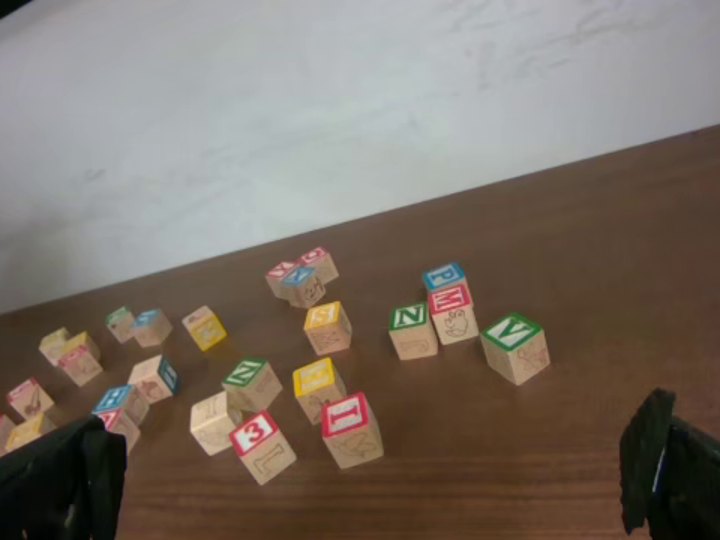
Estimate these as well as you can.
**The spot at column 507, row 203 is how far from the camera? Use metres.**
About 0.542 m

**Estimate depth: the spot at column 318, row 39. Use metres.**
About 0.543 m

**How far away from the viewer does the spot at column 641, row 437 sit? Use metres.**
About 0.089 m

